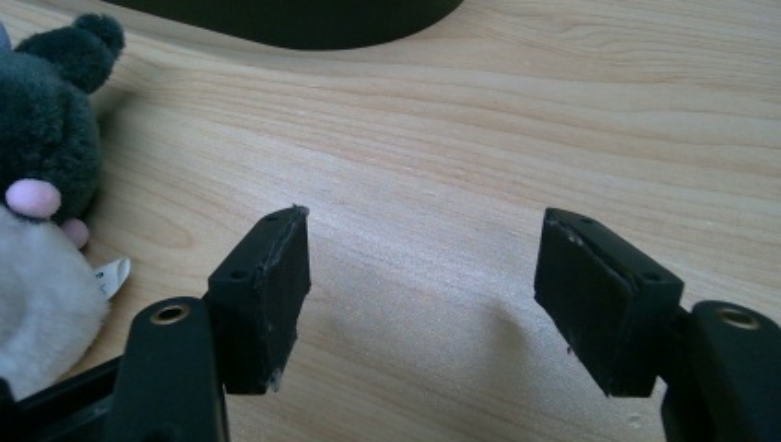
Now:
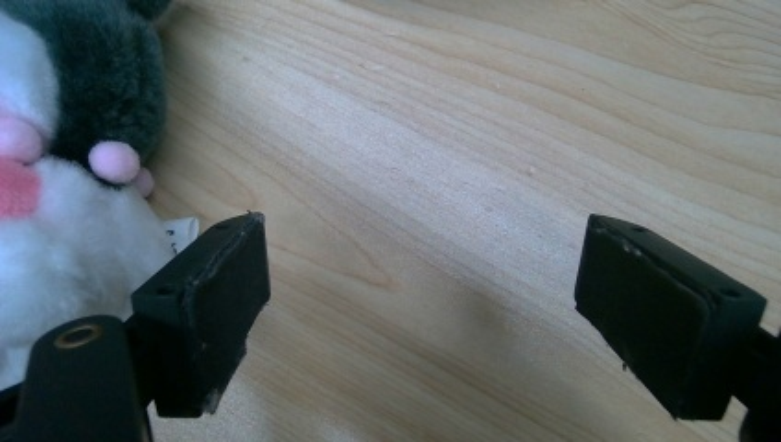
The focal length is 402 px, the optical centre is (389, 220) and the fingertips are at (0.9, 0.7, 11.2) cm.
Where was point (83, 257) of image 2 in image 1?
out of view
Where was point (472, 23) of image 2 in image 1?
[386, 67]
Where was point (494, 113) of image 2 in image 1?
[415, 132]
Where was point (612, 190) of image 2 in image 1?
[540, 178]
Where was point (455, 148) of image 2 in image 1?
[383, 166]
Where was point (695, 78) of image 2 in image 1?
[596, 78]
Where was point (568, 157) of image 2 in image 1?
[492, 157]
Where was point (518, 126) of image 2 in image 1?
[440, 139]
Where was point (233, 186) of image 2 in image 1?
[169, 230]
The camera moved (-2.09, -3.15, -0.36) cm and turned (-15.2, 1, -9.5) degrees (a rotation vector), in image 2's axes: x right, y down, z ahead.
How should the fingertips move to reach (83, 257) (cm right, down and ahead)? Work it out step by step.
Match in image 1: out of view, so can't triangulate
Estimated depth ≈ 7.3 cm
Right of the camera = (x − centre x) × depth / focal length = (83 − 389) × 7.3 / 402 = -5.6 cm
Down from the camera = (y − centre y) × depth / focal length = (257 − 220) × 7.3 / 402 = 0.7 cm
From the fingertips = (right, down, depth) − fingertips = (-5.6, 0.7, 7.3) − (0.9, 0.7, 11.2) = (-6.5, 0.0, -3.9) cm
Is that point where the fingertips would close? no
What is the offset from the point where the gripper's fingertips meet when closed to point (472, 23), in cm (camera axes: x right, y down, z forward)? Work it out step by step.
Match in image 1: (386, 67)
Lens distortion: small
With the camera's turn undone = (386, 67) rotated by (15.2, -1, 9.5) degrees = (417, -71)
Shift in y = -71 − 23 = -94 px
Pixels from centre = -71 − 220 = -291 px
Depth = (focal length × move down − pixels from centre × move ahead) / shift = (402 × (-3.15) − (-291) × (-0.36)) / (-94) = (-1266.3 − 104.76) / (-94) = -1371.06 / (-94) = 14.6 cm
Right of the camera = (x − centre x) × depth / focal length = (472 − 389) × 14.6 / 402 = 3.0 cm
Down from the camera = (y − centre y) × depth / focal length = (23 − 220) × 14.6 / 402 = -7.2 cm
From the fingertips = (right, down, depth) − fingertips = (3.0, -7.2, 14.6) − (0.9, 0.7, 11.2) = (2.1, -7.9, 3.4) cm
Is that point where the fingertips would close? no
